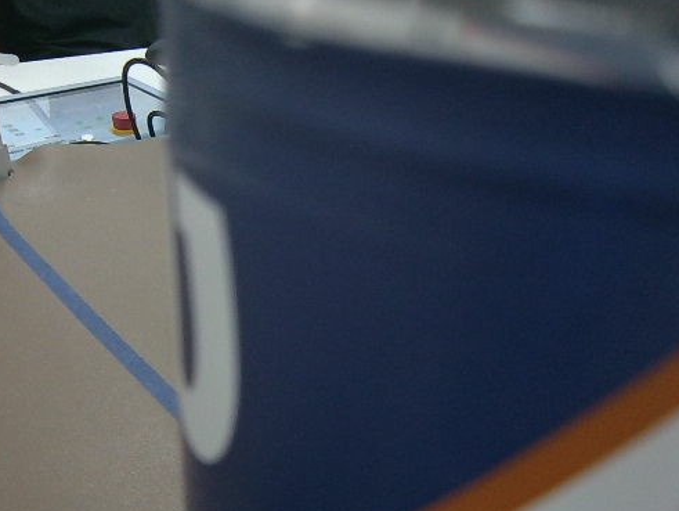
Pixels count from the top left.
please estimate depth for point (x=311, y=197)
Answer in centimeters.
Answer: Depth: 18.0 cm.
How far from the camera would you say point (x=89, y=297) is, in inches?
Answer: It's roughly 14.5 in from the lens.
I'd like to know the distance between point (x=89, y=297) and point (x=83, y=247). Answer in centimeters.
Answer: approx 5.8 cm
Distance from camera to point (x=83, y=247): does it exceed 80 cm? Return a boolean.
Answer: False
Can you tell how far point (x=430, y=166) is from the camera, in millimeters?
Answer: 179 mm from the camera.
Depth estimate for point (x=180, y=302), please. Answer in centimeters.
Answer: Approximately 35.8 cm.
